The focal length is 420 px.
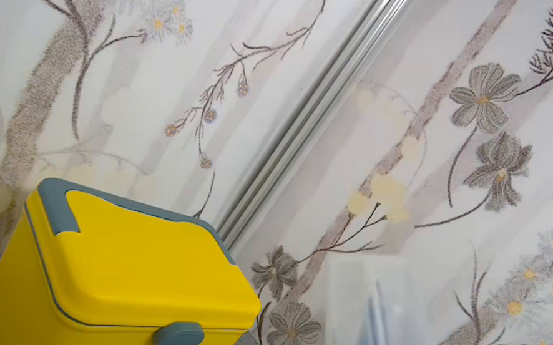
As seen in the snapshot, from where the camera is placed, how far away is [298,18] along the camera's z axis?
2.125 ft

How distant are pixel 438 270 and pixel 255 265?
1.073ft

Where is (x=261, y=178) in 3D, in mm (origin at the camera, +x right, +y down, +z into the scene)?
(-23, 15, 770)

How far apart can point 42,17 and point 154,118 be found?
0.555 ft

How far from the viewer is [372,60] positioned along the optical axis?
73.7 cm

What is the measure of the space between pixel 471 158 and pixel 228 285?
0.414 meters

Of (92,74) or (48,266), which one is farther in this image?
(92,74)

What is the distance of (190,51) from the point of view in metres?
0.557

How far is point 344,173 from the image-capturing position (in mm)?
716

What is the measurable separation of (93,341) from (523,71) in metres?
0.635

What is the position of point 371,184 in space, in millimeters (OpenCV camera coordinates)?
(160, 23, 688)

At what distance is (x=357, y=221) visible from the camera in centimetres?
68.7

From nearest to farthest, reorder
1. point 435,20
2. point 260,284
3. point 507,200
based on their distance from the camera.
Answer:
point 507,200 < point 435,20 < point 260,284

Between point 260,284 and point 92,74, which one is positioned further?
point 260,284

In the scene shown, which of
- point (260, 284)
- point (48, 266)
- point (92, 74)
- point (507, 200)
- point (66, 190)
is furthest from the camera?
point (260, 284)

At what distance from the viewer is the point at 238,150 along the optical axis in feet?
2.365

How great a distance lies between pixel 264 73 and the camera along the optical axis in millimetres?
666

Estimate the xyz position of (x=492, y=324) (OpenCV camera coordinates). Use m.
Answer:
(0.312, 0.204, 0.555)

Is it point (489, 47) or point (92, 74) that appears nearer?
point (92, 74)

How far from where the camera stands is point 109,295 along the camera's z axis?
311 mm

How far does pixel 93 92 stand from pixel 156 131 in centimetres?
10.2

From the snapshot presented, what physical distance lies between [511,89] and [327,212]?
325 millimetres

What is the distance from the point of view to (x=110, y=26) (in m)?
0.476
